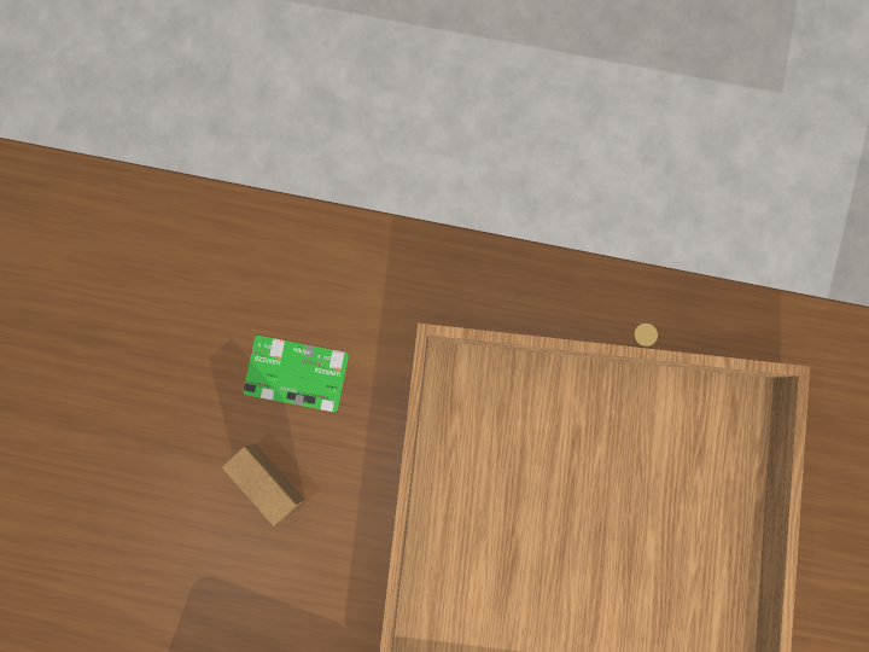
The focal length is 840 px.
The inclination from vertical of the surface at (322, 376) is 90°.
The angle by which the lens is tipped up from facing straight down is 6°.
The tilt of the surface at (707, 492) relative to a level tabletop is 0°.
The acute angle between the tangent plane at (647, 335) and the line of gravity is 90°.
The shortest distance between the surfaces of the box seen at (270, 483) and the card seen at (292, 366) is 4.1 cm.
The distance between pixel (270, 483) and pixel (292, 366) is 10.9 cm.
